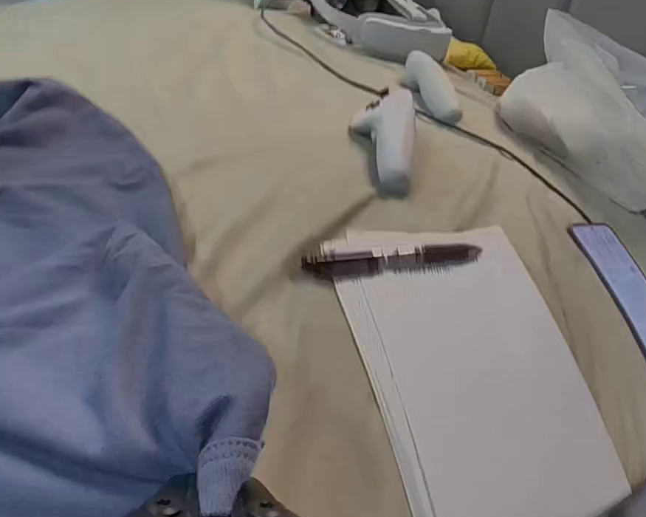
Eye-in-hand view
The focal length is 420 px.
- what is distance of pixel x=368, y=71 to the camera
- It's 53.5 centimeters away.
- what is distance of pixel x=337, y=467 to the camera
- It's 17.6 centimeters away.
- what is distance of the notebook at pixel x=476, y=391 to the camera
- It's 22.2 centimeters away.
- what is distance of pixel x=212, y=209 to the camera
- It's 27.8 centimeters away.
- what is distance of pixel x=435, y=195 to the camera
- It's 35.4 centimeters away.
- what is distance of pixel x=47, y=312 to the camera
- It's 16.0 centimeters away.
